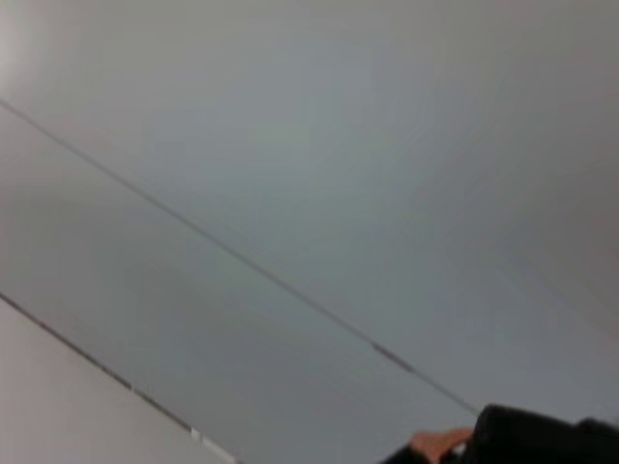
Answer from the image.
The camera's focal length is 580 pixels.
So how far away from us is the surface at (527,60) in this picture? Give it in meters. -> Roughly 0.467 m.
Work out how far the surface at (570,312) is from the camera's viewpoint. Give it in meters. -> 0.569 m, roughly.
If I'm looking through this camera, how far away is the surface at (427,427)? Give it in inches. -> It's 28.7 in away.
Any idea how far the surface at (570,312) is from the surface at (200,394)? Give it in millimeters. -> Best guess: 535 mm.
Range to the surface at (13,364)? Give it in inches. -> It's roughly 35.5 in from the lens.
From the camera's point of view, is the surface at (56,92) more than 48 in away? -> No.
